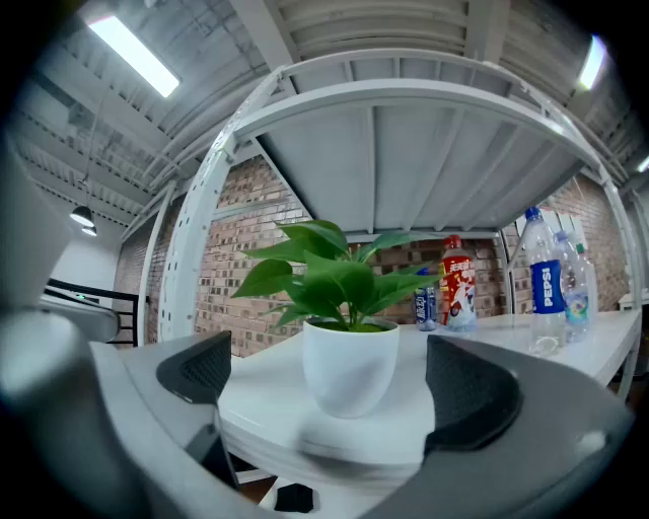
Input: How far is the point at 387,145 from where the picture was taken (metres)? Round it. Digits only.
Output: 0.26
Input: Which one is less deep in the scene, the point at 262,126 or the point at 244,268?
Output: point at 262,126
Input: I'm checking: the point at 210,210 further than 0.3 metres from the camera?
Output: no
